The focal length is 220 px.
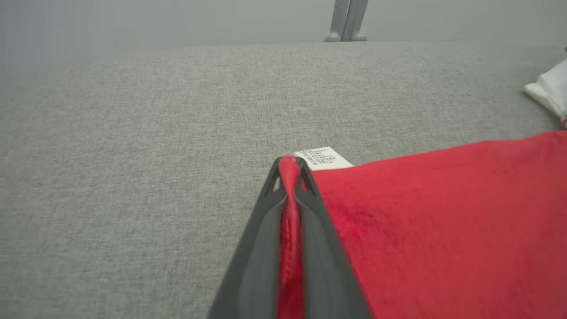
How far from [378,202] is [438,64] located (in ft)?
0.601

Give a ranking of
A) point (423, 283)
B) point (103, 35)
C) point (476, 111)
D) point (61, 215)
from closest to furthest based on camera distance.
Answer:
point (423, 283) → point (61, 215) → point (476, 111) → point (103, 35)

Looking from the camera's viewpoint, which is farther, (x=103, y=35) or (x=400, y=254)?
(x=103, y=35)

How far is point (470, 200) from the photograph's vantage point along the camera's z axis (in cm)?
12.0

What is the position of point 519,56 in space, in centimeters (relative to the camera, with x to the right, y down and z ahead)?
(27.8, -11.4, 23.6)

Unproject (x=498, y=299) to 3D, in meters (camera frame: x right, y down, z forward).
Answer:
(0.100, 0.068, 0.092)

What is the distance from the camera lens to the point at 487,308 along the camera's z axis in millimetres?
90

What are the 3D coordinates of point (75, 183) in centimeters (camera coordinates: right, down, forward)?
(-13.1, 2.0, 13.0)

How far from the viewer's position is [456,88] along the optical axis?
18.7cm

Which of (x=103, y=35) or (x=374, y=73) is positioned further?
(x=103, y=35)

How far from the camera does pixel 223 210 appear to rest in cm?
12.0

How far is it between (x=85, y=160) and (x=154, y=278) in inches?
3.89

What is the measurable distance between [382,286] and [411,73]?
18.7 centimetres

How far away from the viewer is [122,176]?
133 millimetres

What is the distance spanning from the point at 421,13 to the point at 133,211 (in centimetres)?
65.7

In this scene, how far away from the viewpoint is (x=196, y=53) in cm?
22.2

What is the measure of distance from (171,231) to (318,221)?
86 mm

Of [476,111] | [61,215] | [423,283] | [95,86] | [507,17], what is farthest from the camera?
[507,17]

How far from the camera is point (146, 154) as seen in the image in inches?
5.61

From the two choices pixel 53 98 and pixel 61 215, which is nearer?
pixel 61 215

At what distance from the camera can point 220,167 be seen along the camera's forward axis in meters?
0.137

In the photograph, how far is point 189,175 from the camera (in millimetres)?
133

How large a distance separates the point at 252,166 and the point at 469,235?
0.126 m
